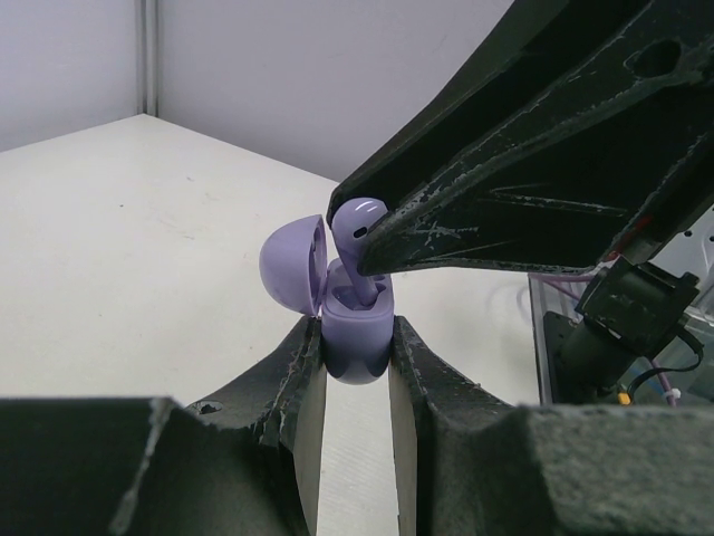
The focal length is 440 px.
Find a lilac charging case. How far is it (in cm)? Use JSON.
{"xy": [298, 279], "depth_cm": 11.6}
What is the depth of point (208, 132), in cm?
79.9
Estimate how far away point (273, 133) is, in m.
0.77
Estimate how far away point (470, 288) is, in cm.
56.6
